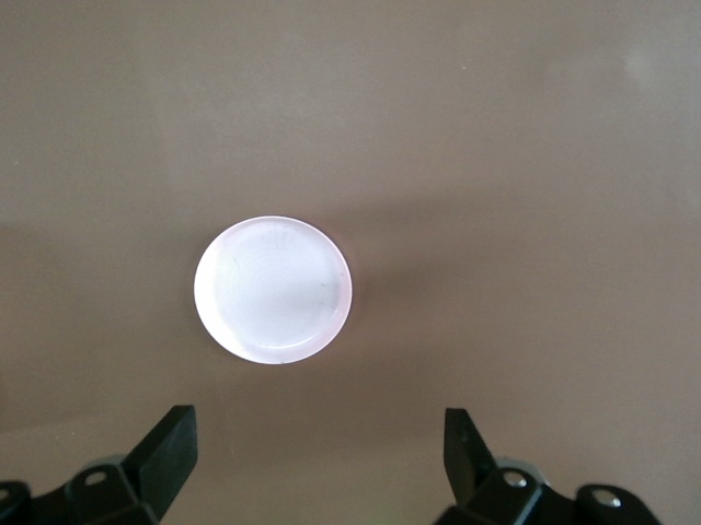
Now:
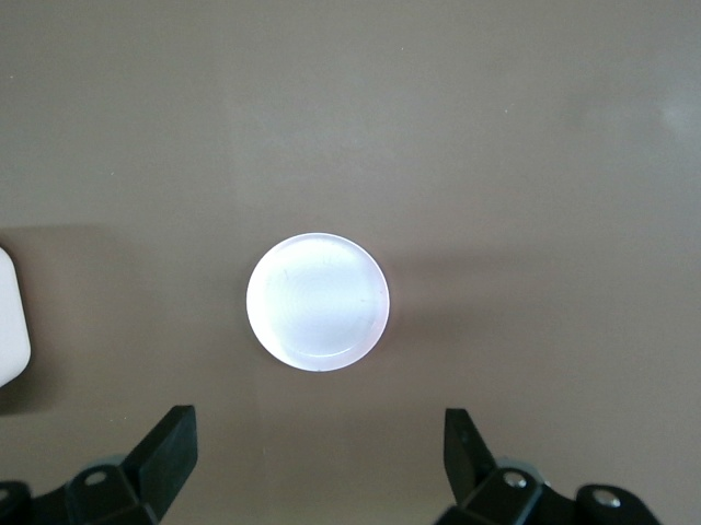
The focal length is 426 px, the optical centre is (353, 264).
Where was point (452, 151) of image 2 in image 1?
[408, 115]
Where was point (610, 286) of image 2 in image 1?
[576, 248]
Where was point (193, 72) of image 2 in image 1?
[99, 35]
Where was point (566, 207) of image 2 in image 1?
[531, 169]
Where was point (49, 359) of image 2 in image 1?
out of view
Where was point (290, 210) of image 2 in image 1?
[234, 192]
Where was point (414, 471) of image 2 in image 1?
[390, 451]
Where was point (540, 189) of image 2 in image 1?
[503, 152]
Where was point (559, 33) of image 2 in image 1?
out of view
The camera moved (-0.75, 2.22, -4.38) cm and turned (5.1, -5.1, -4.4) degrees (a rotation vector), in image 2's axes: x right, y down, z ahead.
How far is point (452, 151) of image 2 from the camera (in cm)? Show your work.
Same point in image 1: (408, 115)
Lens distortion: small
Without the rotation = (408, 115) rotated by (-5.1, 5.1, 4.4) degrees = (455, 160)
Disparity in y = 160 - 151 = 9 px, too small to triangulate
Depth: about 53.6 cm
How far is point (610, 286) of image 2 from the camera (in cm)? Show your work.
Same point in image 1: (576, 248)
Lens distortion: small
Without the rotation = (576, 248) rotated by (-5.1, 5.1, 4.4) degrees = (627, 306)
Disparity in y = 306 - 286 = 20 px
Pixels from centre = 306 - 264 = 42 px
Depth = (focal length * move down - pixels from centre * move ahead) / disparity = (426 * 2.22 - 42 * (-4.38)) / 20 = (945.72 - (-183.96)) / 20 = 1129.68 / 20 = 56.5 cm
